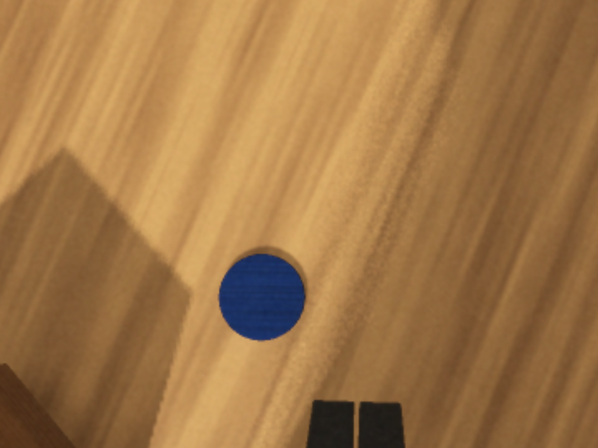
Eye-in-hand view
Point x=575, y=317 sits 18.6 cm from the camera.
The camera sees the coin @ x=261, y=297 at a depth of 19.3 cm.
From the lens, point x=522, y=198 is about 19.1 cm away.
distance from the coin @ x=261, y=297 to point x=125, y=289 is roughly 3.7 cm
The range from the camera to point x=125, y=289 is 20.0 cm.
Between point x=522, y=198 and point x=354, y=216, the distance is 4.3 cm.
